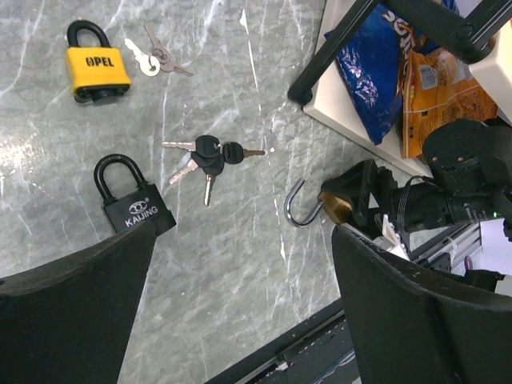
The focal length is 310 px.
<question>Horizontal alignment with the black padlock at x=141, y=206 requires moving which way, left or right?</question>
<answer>left</answer>
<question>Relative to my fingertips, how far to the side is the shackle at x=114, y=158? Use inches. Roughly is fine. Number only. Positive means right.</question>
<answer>-5</answer>
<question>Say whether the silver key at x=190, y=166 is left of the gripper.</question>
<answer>yes</answer>
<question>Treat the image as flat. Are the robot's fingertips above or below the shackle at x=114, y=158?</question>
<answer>below</answer>
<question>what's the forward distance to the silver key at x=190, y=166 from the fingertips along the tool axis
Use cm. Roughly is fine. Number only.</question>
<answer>16</answer>
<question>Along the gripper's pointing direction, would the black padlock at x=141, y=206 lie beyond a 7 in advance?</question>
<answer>no</answer>
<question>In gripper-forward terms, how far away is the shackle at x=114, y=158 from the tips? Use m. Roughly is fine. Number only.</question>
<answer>0.13</answer>
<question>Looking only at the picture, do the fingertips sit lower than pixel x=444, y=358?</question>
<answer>no</answer>
